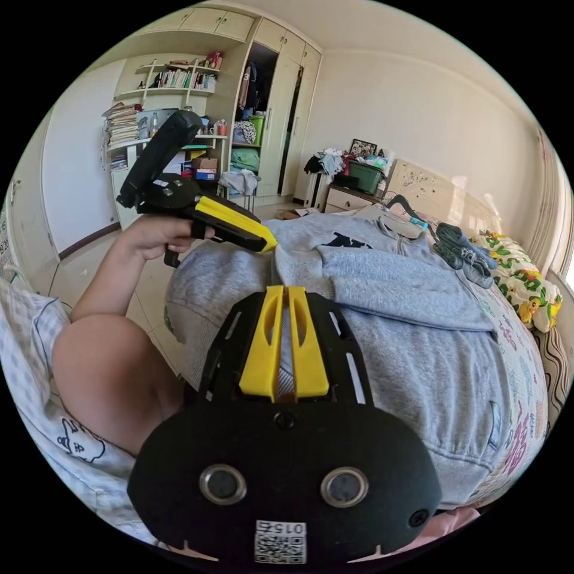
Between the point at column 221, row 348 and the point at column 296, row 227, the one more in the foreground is the point at column 221, row 348.
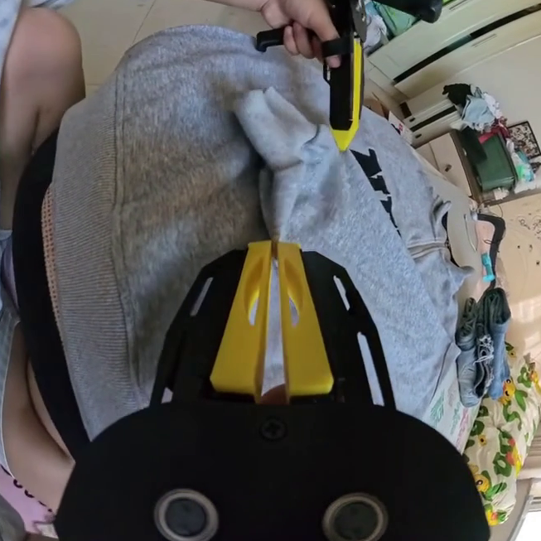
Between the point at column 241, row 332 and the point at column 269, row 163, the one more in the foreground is the point at column 241, row 332.
